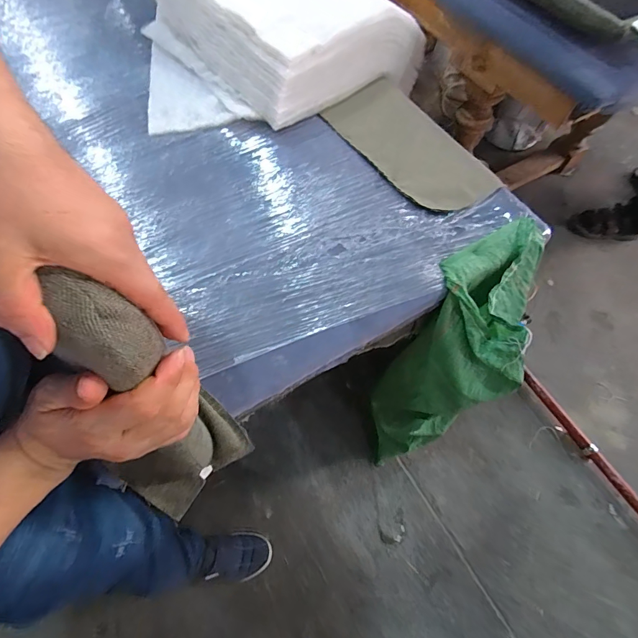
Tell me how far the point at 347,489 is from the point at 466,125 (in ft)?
3.702

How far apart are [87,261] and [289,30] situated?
82.2 cm

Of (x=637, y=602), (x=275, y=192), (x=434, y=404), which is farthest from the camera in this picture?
(x=637, y=602)

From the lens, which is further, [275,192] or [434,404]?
[434,404]

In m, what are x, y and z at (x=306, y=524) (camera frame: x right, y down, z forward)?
(-0.035, 0.567, 1.058)

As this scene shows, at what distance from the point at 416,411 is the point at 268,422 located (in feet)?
1.590

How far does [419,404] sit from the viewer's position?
0.913 meters

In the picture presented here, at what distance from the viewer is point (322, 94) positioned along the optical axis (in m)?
0.879

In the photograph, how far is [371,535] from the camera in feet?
3.473

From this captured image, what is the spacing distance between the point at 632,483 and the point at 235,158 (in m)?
1.434

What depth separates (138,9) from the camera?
1.149 meters

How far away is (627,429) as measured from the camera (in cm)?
122.7

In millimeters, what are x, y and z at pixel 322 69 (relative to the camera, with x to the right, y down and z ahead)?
(8, -552, 855)

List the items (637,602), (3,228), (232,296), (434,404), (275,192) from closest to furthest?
(3,228) → (232,296) → (275,192) → (434,404) → (637,602)

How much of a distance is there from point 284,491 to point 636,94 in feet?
4.069

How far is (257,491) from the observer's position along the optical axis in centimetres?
109.3

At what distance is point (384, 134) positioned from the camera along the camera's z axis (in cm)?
88.3

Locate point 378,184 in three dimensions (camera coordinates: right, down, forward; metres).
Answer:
(0.122, -0.278, 0.802)

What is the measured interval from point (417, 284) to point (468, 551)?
0.813m

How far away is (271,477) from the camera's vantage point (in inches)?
43.94

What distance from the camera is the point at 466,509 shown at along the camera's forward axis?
1.104 m

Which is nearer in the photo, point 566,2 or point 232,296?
point 232,296

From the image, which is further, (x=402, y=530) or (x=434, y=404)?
(x=402, y=530)
